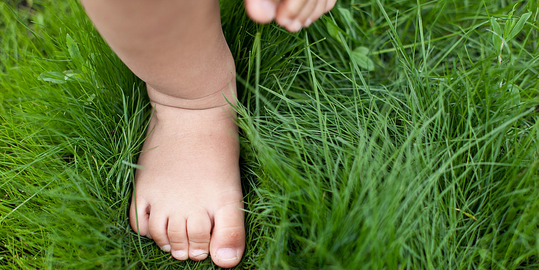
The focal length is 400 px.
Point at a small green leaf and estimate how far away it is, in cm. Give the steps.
Position in the image: (496, 35)
Edge pixels: (493, 17), (499, 54)
Size in the image = sqrt((499 - 493)^2 + (54 - 17)^2) = 37 px
Real size ≈ 1.9 cm
Distance = focal length * real size / size in the image = 400 * 1.9 / 37 = 20.5 cm
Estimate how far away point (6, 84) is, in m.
0.239
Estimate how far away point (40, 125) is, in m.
0.216
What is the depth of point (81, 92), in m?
0.223
